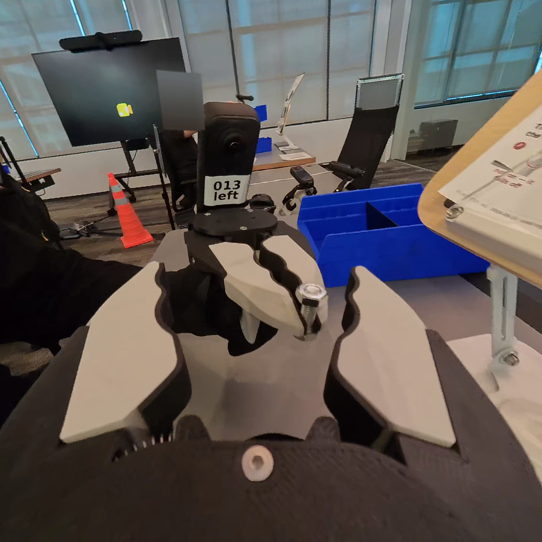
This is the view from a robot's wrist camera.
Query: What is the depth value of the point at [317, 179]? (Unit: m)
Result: 1.483 m
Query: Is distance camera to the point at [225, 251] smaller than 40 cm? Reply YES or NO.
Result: YES
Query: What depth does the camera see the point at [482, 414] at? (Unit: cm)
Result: 6.5 cm
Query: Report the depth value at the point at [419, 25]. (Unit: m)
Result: 4.113 m
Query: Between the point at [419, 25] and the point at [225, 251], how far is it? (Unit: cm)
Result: 575.7 cm
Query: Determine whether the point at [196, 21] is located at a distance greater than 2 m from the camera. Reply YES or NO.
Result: YES
